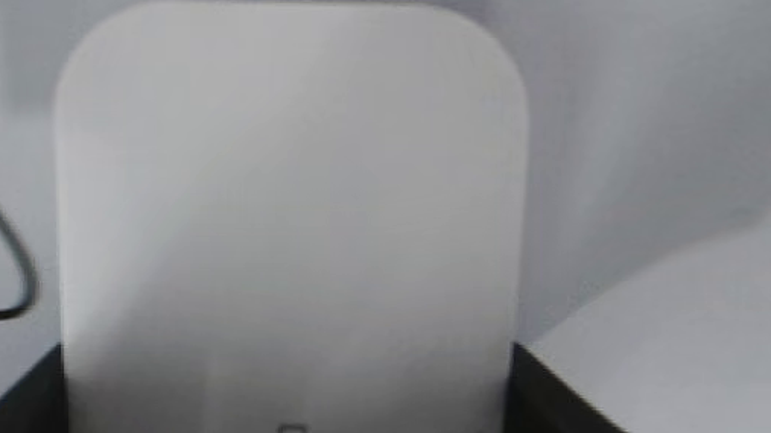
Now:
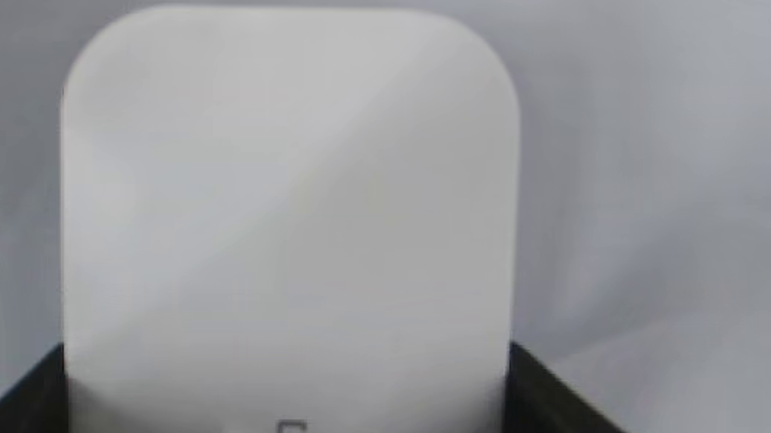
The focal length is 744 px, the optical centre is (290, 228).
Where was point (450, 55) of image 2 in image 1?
moved
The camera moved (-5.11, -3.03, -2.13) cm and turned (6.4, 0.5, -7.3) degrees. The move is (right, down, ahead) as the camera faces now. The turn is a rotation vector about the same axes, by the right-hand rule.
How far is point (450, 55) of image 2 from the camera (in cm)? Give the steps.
Same point in image 1: it moved, so can't triangulate
Estimated depth: about 9.6 cm
